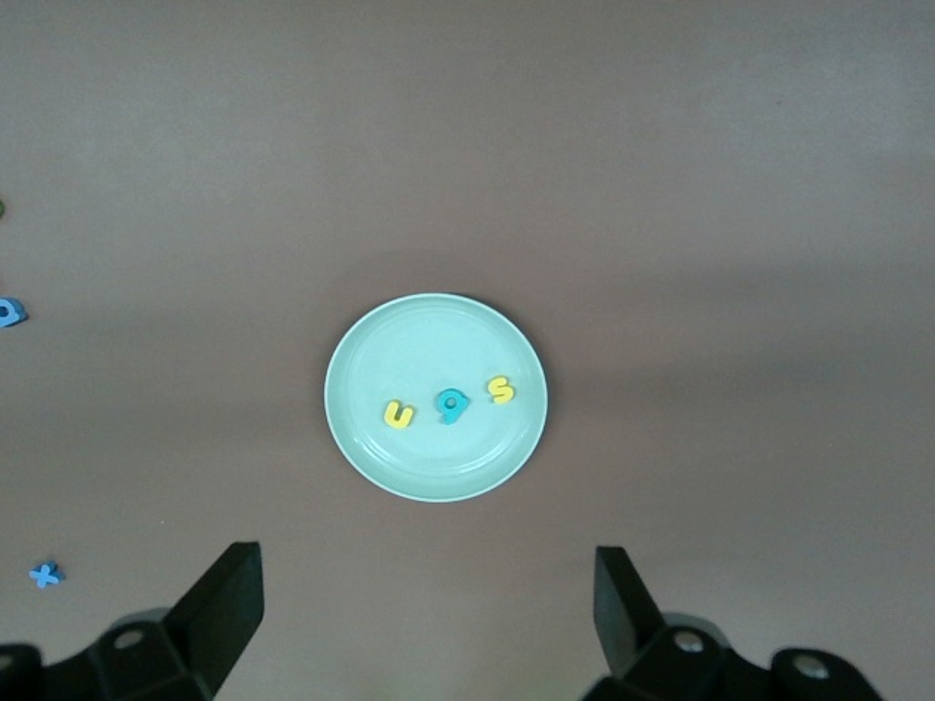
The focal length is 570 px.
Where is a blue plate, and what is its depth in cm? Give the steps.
Pixel: (436, 397)
Endpoints: (325, 397), (547, 397)
Size in the image = 547 - 325 = 222 px
Actual size ~ 20.0 cm
Depth = focal length * actual size / size in the image = 570 * 20.0 / 222 = 51.4 cm
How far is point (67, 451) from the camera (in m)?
0.55
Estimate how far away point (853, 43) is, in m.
0.44
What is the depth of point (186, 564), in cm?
58.5
